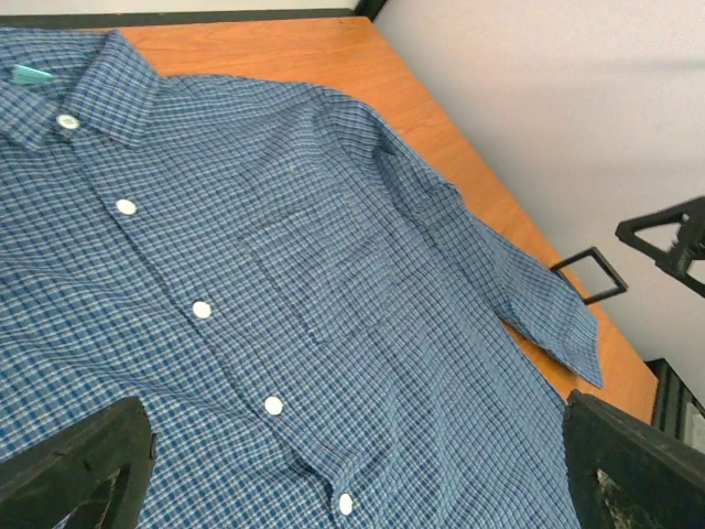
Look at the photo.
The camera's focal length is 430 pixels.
[request] If the gripper pulled the small teal label located at (x=23, y=74) sideways toward itself, which way would the small teal label located at (x=23, y=74) slide, right or left, from the camera's view?
[reply] Right.
[request] Which half of a mirrored copy of this photo contains the part of the shirt located at (x=234, y=252), left or right?
[reply] Right.
[request] If someone slid the small teal label located at (x=23, y=74) farther out on the gripper's same side, would it move right or left as seen by the camera?
[reply] Left.
